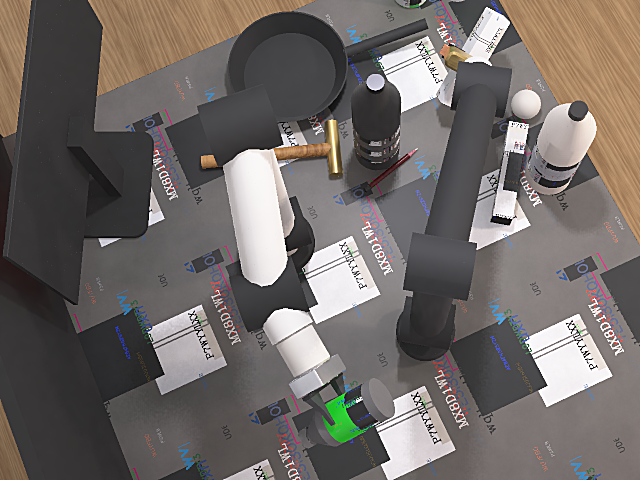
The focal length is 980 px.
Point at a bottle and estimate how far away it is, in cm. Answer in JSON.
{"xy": [560, 147], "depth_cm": 165.5}
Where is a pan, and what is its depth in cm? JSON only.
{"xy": [299, 61], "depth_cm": 198.3}
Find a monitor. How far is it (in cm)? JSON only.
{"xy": [69, 154], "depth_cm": 168.3}
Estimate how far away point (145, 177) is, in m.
1.93
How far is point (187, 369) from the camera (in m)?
1.83
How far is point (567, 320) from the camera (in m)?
1.81
